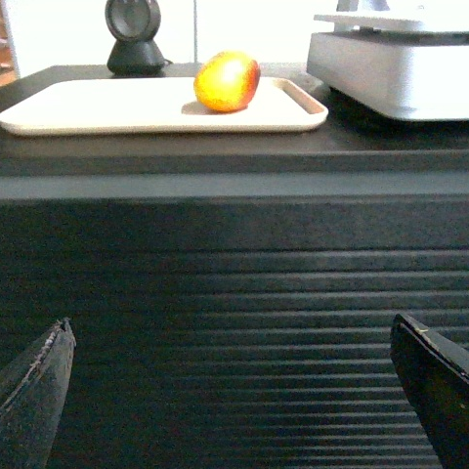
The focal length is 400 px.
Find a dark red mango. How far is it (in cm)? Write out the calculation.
Position in the image: (227, 81)
Endpoints: (202, 65), (253, 97)
Apparent size = √((253 - 202)² + (97 - 65)²) = 60 px
True size ≈ 6.2 cm
Distance from the camera = focal length · true size / apparent size = 400 · 6.2 / 60 = 41.3 cm
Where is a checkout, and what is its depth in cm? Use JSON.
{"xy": [186, 283], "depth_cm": 35.5}
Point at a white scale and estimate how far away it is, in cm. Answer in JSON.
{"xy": [406, 69], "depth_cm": 30.0}
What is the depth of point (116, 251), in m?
0.340
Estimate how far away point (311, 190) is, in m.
0.317
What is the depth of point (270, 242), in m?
0.334
